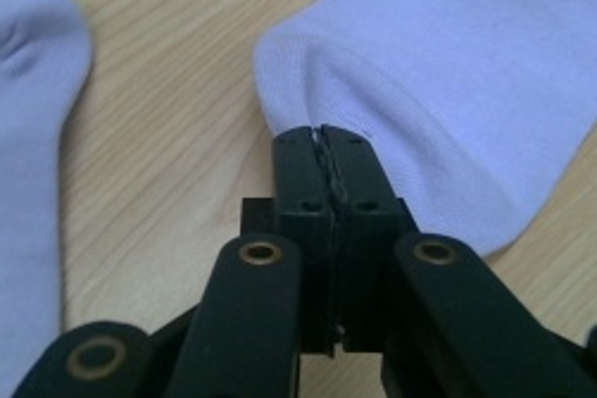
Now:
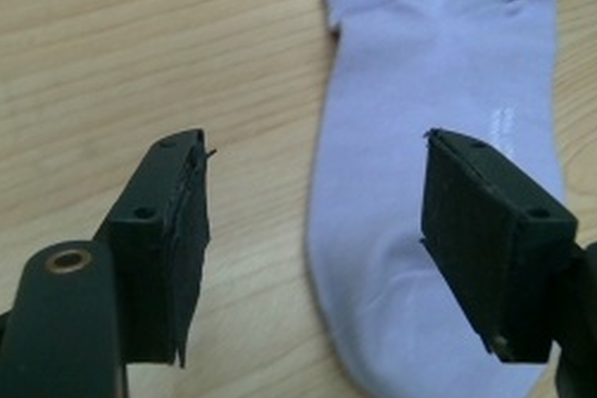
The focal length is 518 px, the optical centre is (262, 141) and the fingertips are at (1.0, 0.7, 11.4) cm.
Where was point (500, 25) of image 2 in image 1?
[1, 97]
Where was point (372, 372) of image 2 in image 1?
out of view
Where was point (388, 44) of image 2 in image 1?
out of view
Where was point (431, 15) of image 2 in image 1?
out of view
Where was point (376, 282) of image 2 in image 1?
out of view
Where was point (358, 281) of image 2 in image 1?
out of view
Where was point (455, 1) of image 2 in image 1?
out of view
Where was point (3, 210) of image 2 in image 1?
out of view
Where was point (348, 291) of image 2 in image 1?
out of view
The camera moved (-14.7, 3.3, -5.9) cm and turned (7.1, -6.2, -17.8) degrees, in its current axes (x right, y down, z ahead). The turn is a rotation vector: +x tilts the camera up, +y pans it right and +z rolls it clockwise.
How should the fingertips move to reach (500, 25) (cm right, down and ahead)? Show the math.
Match in image 1: (1, 97)
Lens distortion: small
Without the rotation = (1, 97) rotated by (-7.1, 6.2, 17.8) degrees = (84, 96)
Parallax in x = 84 − 500 = -416 px
Pixels from centre = 84 − 262 = -178 px
Depth = (focal length × move right − pixels from centre × move ahead) / parallax = (518 × (-14.7) − (-178) × (-5.9)) / (-416) = (-7614.6 − 1050.2) / (-416) = -8664.8 / (-416) = 20.8 cm
Right of the camera = (x − centre x) × depth / focal length = (500 − 262) × 20.8 / 518 = 9.6 cm
Down from the camera = (y − centre y) × depth / focal length = (25 − 141) × 20.8 / 518 = -4.7 cm
Offset = (right, down, depth) − fingertips = (9.6, -4.7, 20.8) − (1.0, 0.7, 11.4) = (8.6, -5.4, 9.4) cm
Between the fingers? no
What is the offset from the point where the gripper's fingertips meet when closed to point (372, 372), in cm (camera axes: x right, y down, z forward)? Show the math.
Match in image 1: out of view, so can't triangulate
Depth ≈ 13.4 cm
Right of the camera = (x − centre x) × depth / focal length = (372 − 262) × 13.4 / 518 = 2.8 cm
Down from the camera = (y − centre y) × depth / focal length = (372 − 141) × 13.4 / 518 = 6.0 cm
Offset = (right, down, depth) − fingertips = (2.8, 6.0, 13.4) − (1.0, 0.7, 11.4) = (1.8, 5.3, 2.0) cm
Between the fingers? no
